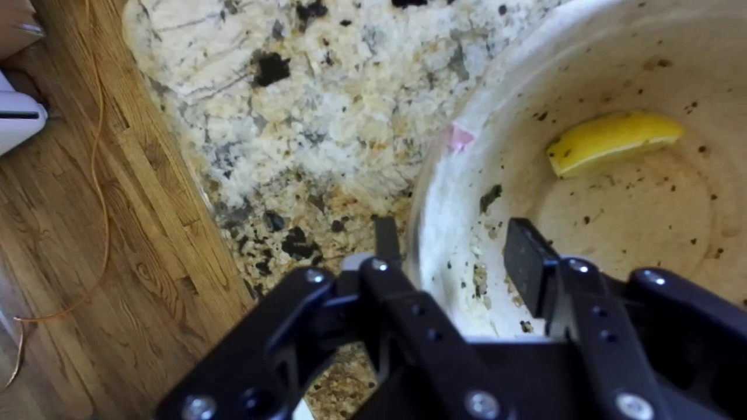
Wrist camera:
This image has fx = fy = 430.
A gripper closing on the yellow lemon wedge needs an opening of about 2.2 cm.
The camera is separated from the bowl by 17.2 cm.
Along its longest axis, the yellow lemon wedge measures 5.7 cm.
